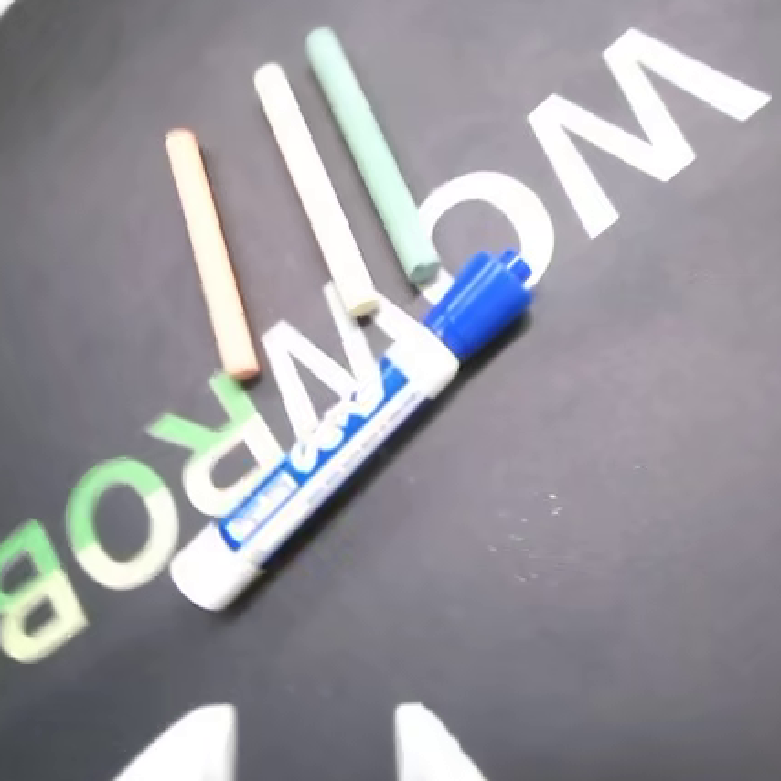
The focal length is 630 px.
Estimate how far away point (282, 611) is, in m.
0.176
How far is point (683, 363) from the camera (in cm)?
15.1
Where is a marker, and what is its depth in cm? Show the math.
Pixel: (227, 553)
Edges: (187, 596), (521, 261)
Span in the image = √((521 - 187)² + (596 - 261)²) = 473 px
Real span ≈ 11.9 cm
Distance from the camera = focal length × real span / span in the image = 630 × 11.9 / 473 = 15.8 cm
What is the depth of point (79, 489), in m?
0.200
